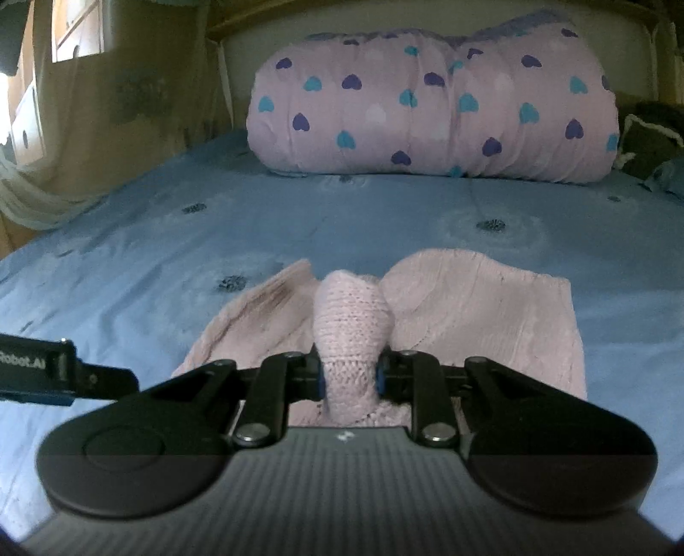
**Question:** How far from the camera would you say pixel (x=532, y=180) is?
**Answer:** 23.5 in

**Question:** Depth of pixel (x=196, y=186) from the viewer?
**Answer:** 32.8 in

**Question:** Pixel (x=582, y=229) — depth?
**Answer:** 15.8 in

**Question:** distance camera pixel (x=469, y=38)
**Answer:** 25.0 in

